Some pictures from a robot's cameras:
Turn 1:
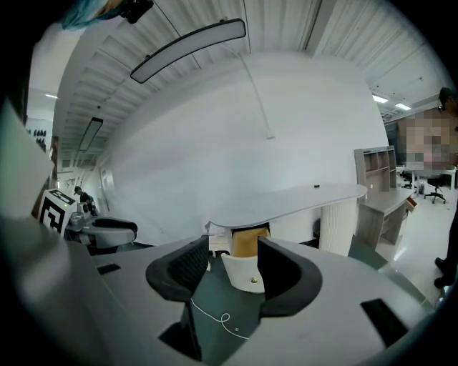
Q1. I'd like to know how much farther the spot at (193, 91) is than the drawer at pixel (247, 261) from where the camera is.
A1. 0.738m

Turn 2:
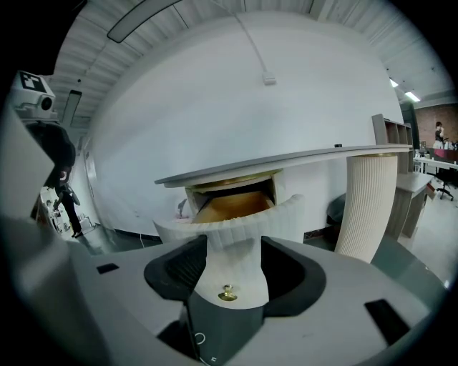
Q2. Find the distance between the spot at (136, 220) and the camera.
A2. 1.122m

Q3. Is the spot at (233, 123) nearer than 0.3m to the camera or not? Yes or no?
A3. No

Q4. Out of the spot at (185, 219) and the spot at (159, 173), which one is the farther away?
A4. The spot at (159, 173)

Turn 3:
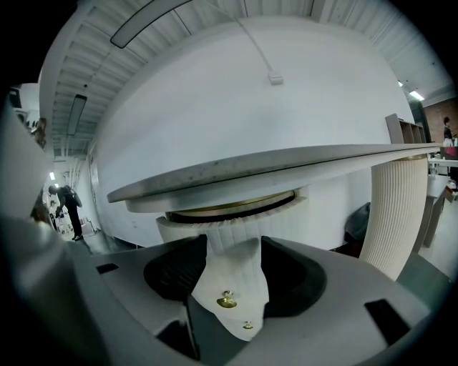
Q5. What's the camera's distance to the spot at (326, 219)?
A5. 0.550m

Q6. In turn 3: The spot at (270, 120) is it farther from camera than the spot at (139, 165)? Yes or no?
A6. No

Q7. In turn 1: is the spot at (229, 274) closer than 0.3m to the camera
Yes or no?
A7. No

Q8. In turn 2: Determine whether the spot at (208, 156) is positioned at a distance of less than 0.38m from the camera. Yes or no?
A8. No

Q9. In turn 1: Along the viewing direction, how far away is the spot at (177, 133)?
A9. 1.171m

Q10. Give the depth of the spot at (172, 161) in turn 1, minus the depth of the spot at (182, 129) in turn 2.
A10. 0.443m

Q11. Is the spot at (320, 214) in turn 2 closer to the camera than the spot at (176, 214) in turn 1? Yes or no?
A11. Yes

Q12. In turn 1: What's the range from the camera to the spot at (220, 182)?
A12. 1.132m

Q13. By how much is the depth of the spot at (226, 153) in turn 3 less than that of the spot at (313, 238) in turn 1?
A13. 0.360m

